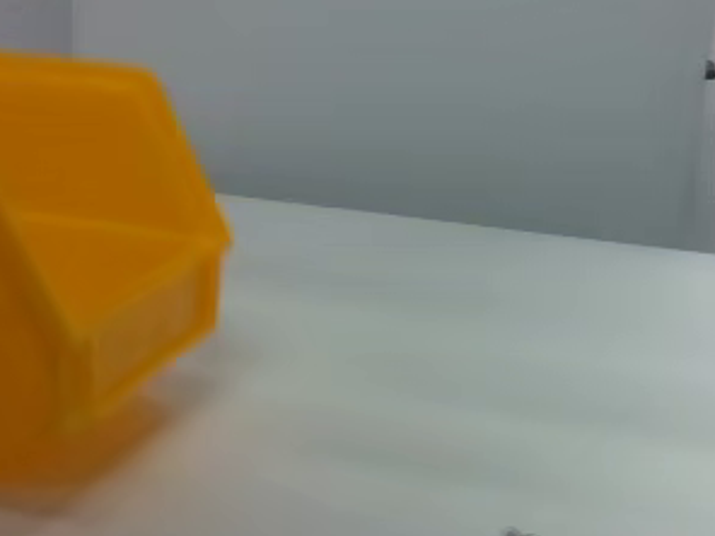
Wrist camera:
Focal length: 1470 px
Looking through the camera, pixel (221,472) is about 49.2 centimeters away.
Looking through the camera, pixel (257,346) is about 62.6 centimeters away.
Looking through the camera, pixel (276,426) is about 53.8 centimeters away.
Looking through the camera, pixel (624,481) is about 51.0 centimeters away.
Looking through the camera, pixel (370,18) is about 91.9 centimeters away.
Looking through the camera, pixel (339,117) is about 93.6 centimeters away.
